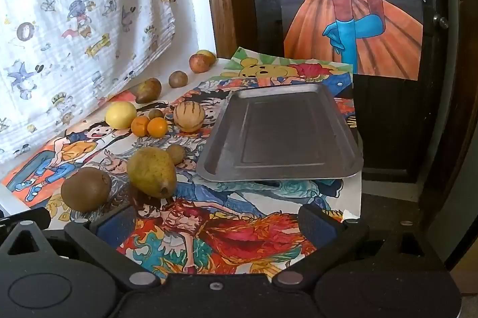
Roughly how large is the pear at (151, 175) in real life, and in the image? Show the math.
True span ~ 5.8 cm
Opposite edges: (148, 146), (154, 197)
Span in the image = sqrt((154 - 148)**2 + (197 - 146)**2) = 51 px
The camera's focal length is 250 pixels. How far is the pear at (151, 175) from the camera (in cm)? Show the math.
Distance = focal length * true span / span in the image = 250 * 5.8 / 51 = 28.4 cm
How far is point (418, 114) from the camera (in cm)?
83.6
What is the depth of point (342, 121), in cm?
34.1
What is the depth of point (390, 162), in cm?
100.6
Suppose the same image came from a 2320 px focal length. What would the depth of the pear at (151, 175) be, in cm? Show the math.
Distance = focal length * true span / span in the image = 2320 * 5.8 / 51 = 263.8 cm
